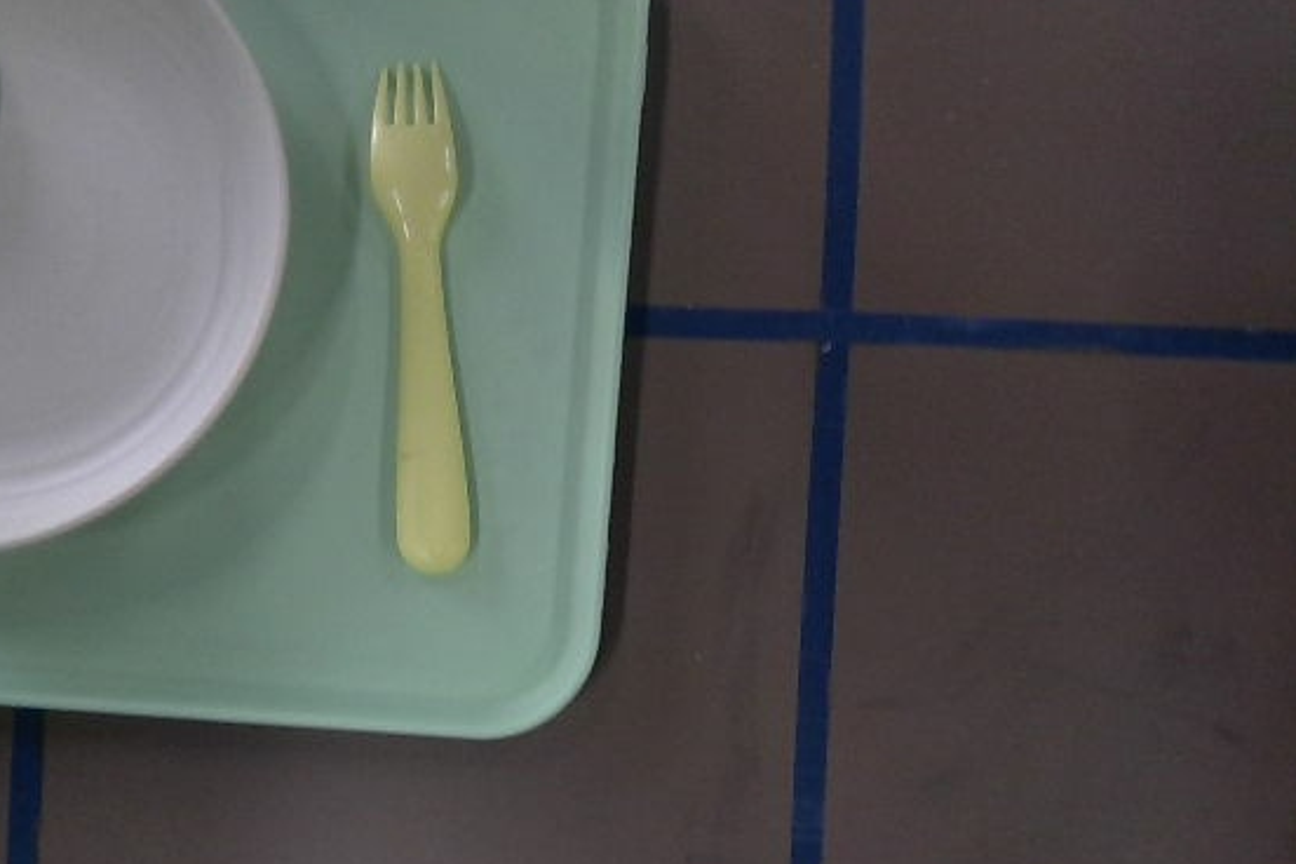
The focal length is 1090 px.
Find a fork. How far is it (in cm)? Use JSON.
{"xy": [426, 320], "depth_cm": 33.0}
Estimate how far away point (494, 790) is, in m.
0.34
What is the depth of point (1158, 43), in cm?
33.5
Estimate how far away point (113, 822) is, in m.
0.34
